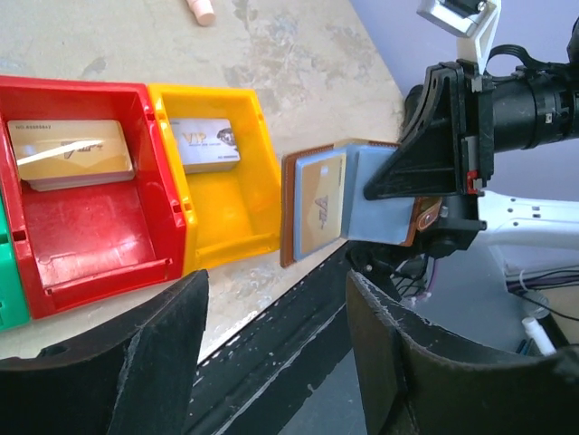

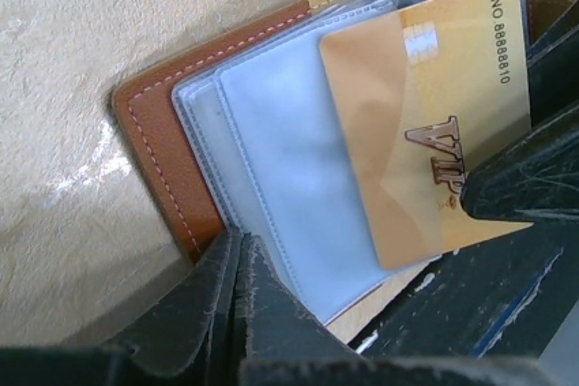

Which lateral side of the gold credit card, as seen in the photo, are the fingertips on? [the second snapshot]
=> left
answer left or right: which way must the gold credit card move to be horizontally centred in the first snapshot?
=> right
